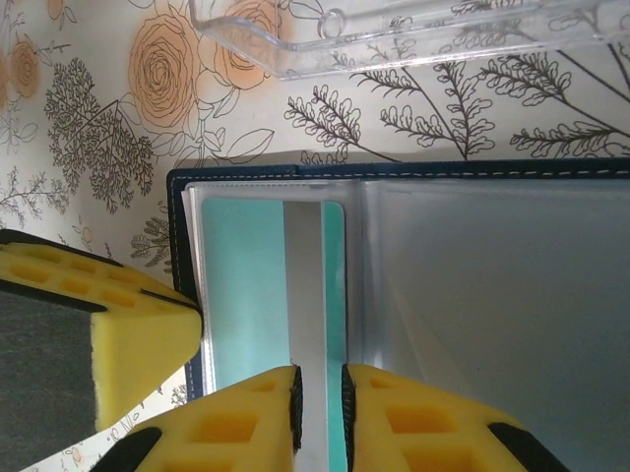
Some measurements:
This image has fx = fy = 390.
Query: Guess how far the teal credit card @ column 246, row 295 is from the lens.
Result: The teal credit card @ column 246, row 295 sits about 4.7 in away.
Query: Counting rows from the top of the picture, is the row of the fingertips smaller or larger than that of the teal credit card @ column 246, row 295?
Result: The row number is larger for the fingertips.
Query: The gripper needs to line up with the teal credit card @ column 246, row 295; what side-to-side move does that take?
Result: 0.9 in left, approximately.
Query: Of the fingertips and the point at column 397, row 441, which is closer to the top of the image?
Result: The fingertips are nearer the top of the image than the point at column 397, row 441.
